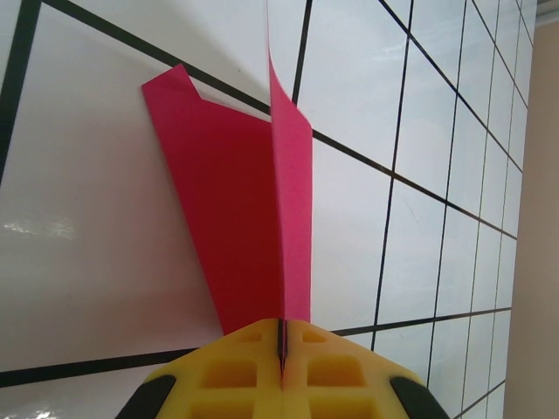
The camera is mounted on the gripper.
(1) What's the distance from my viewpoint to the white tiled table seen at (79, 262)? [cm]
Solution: Estimated at 9.9 centimetres.
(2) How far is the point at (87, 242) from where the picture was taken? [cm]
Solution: Close to 10.0 centimetres.
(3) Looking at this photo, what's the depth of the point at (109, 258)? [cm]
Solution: Somewhere near 10.5 centimetres.
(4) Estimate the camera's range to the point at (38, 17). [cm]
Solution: Roughly 9.0 centimetres from the viewpoint.
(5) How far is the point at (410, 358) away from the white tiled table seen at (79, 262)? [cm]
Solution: Approximately 24.3 centimetres.
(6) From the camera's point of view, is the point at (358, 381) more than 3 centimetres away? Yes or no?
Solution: Yes
